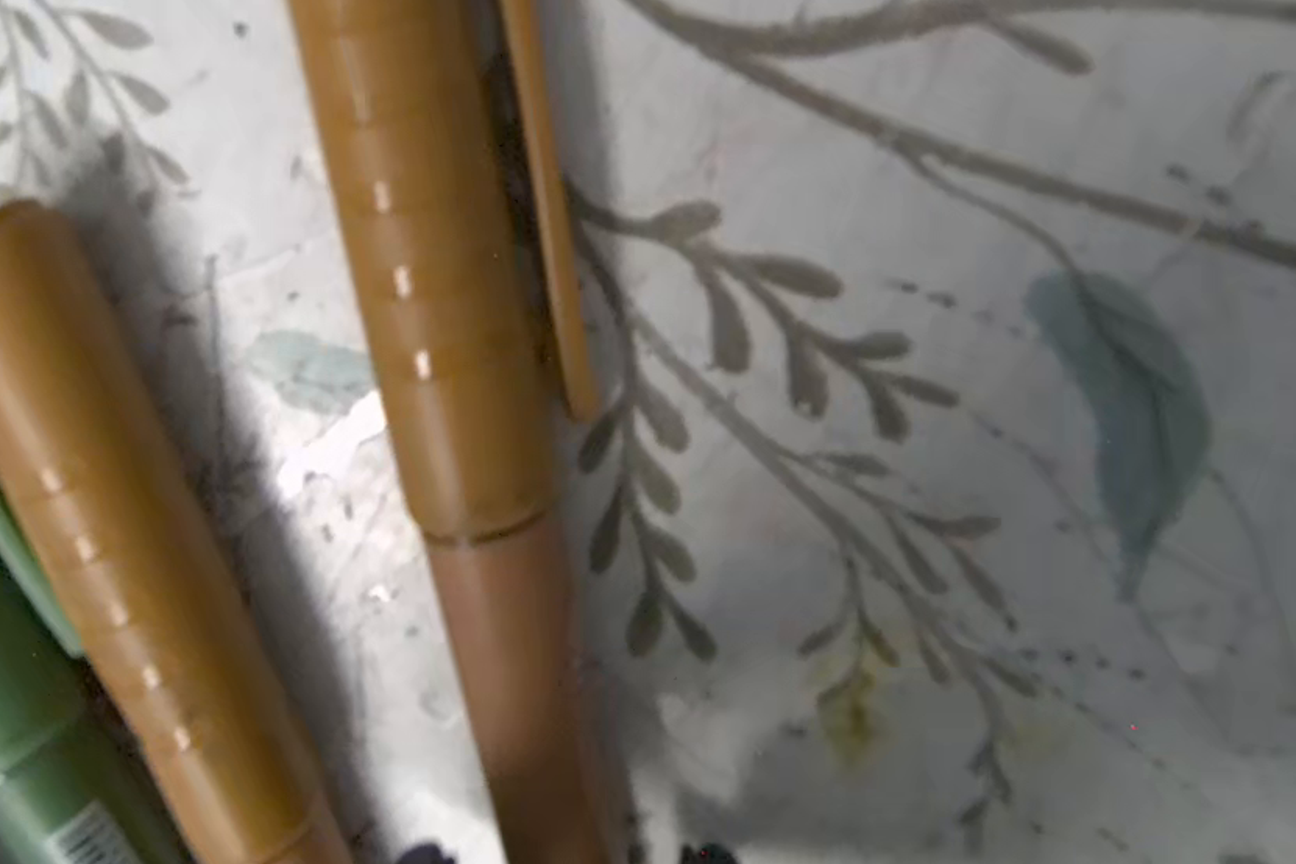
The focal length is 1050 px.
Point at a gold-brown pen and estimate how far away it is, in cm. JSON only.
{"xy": [28, 334], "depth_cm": 8.4}
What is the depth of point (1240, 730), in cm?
9.2
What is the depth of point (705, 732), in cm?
9.9
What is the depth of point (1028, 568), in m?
0.09
